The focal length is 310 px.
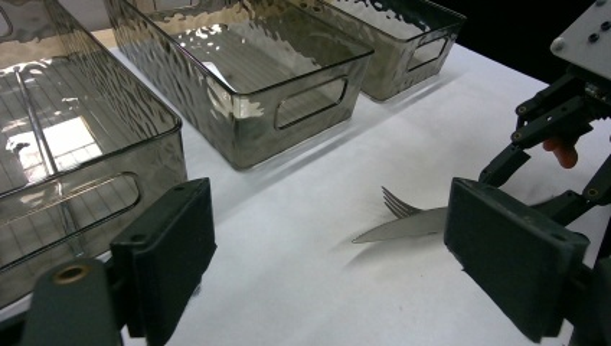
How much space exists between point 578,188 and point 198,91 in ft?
1.246

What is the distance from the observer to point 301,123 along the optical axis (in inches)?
10.94

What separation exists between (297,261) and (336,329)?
0.163ft

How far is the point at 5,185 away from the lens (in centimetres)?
22.1

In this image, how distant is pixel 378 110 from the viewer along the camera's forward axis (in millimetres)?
360

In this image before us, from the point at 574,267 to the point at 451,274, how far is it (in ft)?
0.589

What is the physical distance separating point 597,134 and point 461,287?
339 mm

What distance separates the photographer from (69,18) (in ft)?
0.841

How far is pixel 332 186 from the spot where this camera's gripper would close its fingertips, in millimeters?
156

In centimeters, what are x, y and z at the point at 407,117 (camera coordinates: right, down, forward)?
(11.6, -6.4, 35.8)

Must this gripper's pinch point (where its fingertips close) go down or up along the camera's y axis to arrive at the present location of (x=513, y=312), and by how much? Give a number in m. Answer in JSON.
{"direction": "down", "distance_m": 0.025}

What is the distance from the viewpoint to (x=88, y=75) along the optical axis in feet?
0.994

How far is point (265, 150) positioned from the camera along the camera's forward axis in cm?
26.6

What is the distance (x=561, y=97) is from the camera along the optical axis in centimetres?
23.2

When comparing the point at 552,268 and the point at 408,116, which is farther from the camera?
the point at 408,116

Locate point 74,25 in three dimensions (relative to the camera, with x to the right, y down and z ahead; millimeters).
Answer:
(-190, -122, 255)

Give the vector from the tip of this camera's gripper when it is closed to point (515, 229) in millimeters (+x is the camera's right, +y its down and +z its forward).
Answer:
(39, 6, -42)

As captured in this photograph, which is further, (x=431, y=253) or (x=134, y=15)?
(x=134, y=15)

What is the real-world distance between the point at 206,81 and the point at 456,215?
0.658 feet

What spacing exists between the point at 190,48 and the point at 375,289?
35.2 centimetres

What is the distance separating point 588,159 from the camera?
13.92 inches

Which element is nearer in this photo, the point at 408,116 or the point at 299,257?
the point at 299,257

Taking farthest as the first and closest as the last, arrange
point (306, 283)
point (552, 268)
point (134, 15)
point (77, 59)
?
point (77, 59) → point (134, 15) → point (306, 283) → point (552, 268)

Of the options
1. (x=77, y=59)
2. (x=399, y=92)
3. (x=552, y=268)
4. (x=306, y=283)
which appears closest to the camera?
(x=552, y=268)

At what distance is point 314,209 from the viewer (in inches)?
9.80

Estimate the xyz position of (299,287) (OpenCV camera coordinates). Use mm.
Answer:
(-4, 74, 203)

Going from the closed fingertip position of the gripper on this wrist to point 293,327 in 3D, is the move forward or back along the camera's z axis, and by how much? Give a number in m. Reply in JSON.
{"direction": "forward", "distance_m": 0.072}
